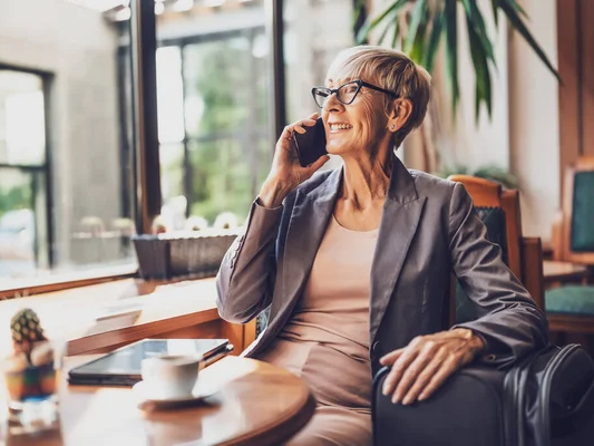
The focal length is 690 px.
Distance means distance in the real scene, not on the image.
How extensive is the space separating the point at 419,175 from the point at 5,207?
5.24m

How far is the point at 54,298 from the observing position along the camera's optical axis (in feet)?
7.24

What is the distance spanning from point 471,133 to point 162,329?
3.10 metres

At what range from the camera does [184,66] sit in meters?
4.21

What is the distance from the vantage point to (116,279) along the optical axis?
2615 millimetres

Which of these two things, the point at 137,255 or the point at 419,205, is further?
the point at 137,255

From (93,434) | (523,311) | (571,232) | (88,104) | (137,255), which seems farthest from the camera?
(88,104)

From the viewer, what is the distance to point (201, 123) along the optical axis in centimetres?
538

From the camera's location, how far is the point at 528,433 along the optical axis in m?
1.24

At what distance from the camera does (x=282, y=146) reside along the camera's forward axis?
5.84ft

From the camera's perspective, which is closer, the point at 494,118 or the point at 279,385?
the point at 279,385

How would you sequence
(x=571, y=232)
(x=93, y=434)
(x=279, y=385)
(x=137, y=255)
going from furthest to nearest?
(x=571, y=232) → (x=137, y=255) → (x=279, y=385) → (x=93, y=434)

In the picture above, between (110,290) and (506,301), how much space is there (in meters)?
1.37

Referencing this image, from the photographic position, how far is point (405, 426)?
1.32 metres

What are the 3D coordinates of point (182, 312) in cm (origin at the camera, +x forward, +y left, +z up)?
(197, 33, -26)

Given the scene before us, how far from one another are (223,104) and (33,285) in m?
3.79

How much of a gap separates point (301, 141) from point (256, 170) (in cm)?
265

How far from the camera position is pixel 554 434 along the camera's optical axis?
4.17ft

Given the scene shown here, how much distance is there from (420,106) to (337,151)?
0.27 metres

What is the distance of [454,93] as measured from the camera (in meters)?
3.60

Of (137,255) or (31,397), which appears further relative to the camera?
(137,255)

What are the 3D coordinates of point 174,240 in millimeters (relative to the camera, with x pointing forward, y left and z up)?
(2509, 447, -63)

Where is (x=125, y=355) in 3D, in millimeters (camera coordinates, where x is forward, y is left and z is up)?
(1317, 329, -253)
